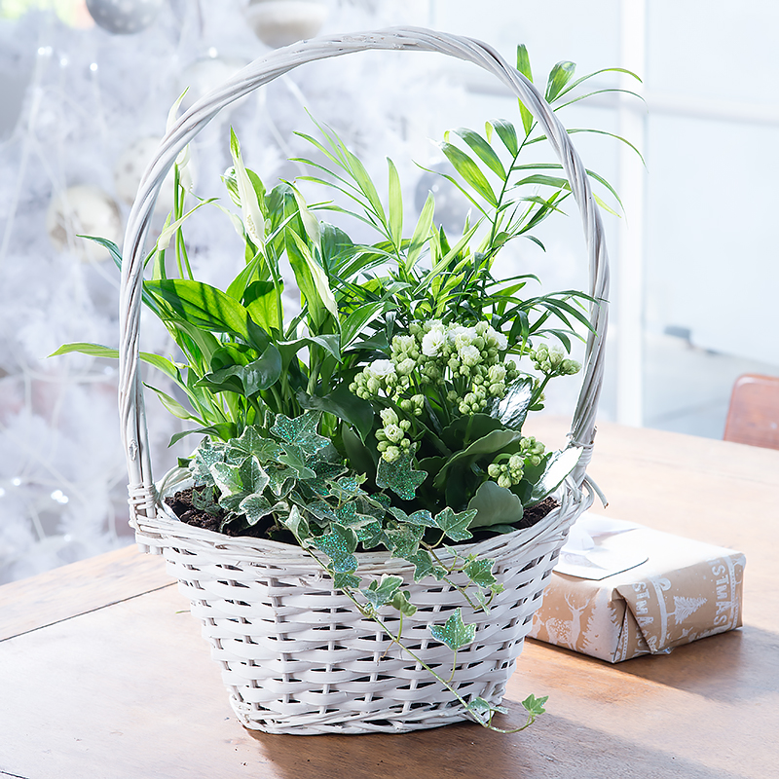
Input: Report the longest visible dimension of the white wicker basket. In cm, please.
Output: Roughly 40.7 centimetres
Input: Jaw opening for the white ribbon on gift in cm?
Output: Roughly 5.8 centimetres
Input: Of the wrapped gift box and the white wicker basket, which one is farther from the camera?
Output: The wrapped gift box
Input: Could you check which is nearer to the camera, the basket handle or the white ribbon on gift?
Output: The basket handle
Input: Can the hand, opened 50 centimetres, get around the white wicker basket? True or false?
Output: True
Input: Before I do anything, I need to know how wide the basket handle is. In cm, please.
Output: Roughly 27.6 centimetres
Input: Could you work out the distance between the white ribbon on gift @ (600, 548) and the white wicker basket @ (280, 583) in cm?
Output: Roughly 28.8 centimetres
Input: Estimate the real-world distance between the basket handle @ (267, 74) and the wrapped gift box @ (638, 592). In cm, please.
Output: Roughly 41.0 centimetres
